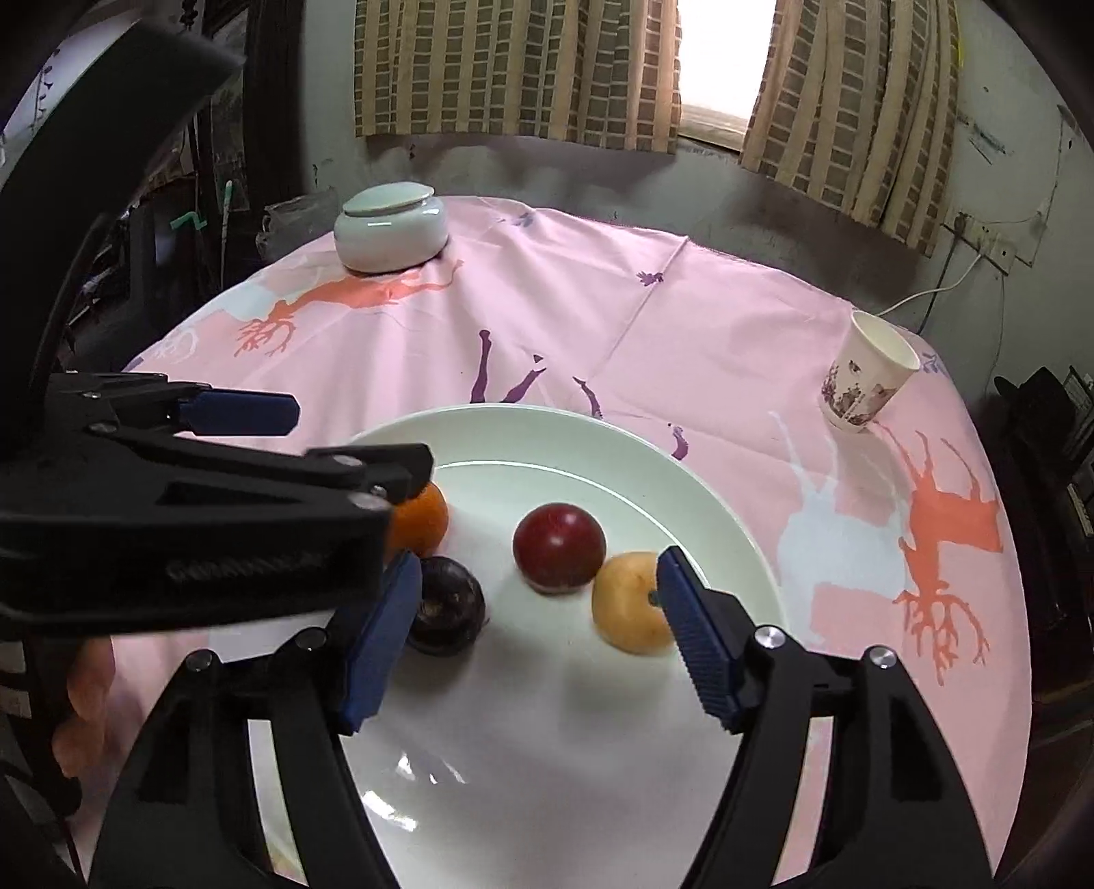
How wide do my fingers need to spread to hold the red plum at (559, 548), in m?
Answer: 0.04 m.
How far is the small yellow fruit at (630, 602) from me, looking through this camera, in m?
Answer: 0.16 m.
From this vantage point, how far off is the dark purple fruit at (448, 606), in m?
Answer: 0.16 m.
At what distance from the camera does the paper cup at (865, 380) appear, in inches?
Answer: 10 in.
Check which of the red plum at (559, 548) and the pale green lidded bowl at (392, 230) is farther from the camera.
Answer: The pale green lidded bowl.
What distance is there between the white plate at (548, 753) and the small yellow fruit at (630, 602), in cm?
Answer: 7 cm.
